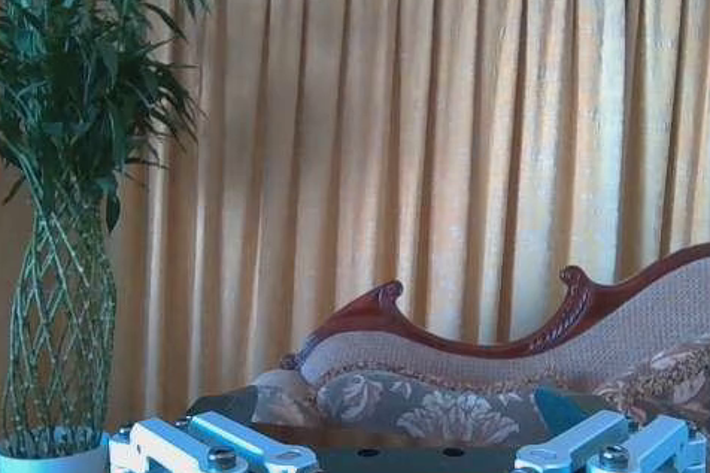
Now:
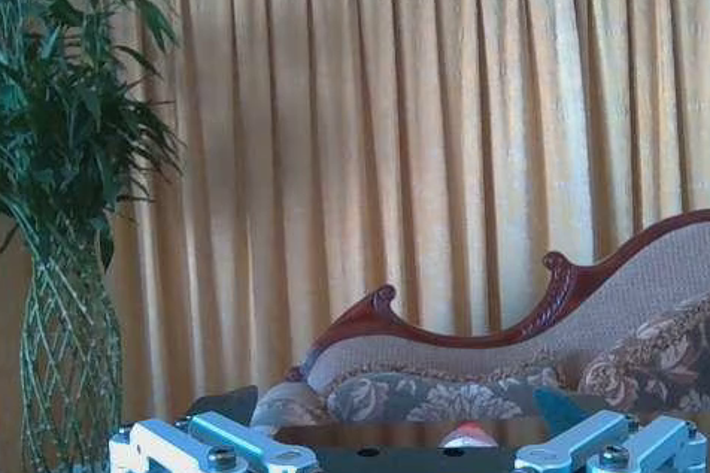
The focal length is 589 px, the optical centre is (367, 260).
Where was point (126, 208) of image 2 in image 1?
[137, 171]
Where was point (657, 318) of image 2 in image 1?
[674, 349]
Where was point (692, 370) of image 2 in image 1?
[706, 408]
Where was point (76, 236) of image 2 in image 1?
[82, 194]
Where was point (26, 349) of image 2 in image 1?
[18, 304]
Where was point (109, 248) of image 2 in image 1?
[115, 211]
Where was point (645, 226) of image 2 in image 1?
[672, 250]
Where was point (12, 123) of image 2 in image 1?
[26, 70]
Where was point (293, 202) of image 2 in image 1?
[309, 185]
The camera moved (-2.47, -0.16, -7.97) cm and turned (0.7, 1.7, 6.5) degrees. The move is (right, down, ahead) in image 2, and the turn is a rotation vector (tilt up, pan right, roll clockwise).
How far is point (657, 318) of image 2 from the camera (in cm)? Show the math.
Same point in image 1: (674, 349)
Lens distortion: small
With the camera's turn undone = (674, 349) rotated by (-0.7, -1.7, -6.5) degrees = (661, 321)
Parallax in x = 661 - 657 = 4 px, too small to triangulate
Depth ~ 170.7 cm
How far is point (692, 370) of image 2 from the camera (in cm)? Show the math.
Same point in image 1: (706, 408)
Lens distortion: small
With the camera's turn undone = (706, 408) rotated by (-0.7, -1.7, -6.5) degrees = (699, 375)
Parallax in x = 699 - 692 = 7 px, too small to triangulate
Depth ~ 159.2 cm
